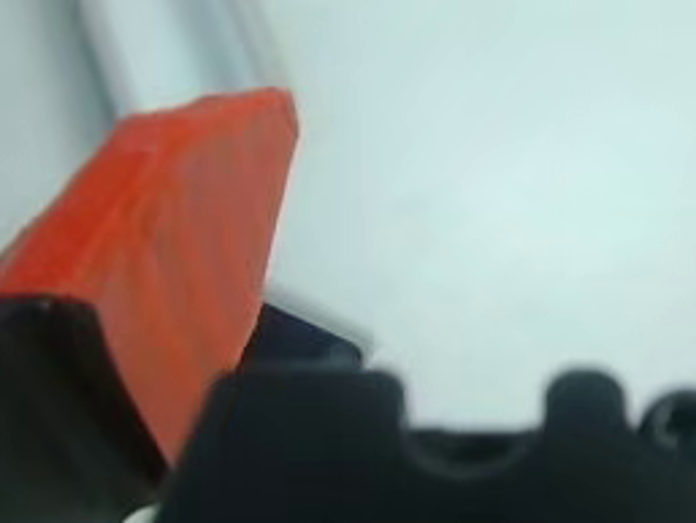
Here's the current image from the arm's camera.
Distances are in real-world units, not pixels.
The Euclidean distance from the spot at pixel [656, 17] to the spot at pixel [505, 142] measures 0.111 m.
The distance between the camera and the spot at pixel [348, 464] comes out to 0.058 m.
Of the spot at pixel [472, 413] and the spot at pixel [366, 17], the one sitting further away is the spot at pixel [366, 17].
From the viewpoint of this photo, the spot at pixel [155, 47] is 0.282 m away.
The direct distance between the spot at pixel [155, 47] and the spot at pixel [475, 310] works out to 0.134 m.
From the viewpoint, the spot at pixel [656, 17] is farther than the spot at pixel [475, 310] by approximately 0.067 m.
The range from the camera to the spot at pixel [505, 142] is 0.304 m.
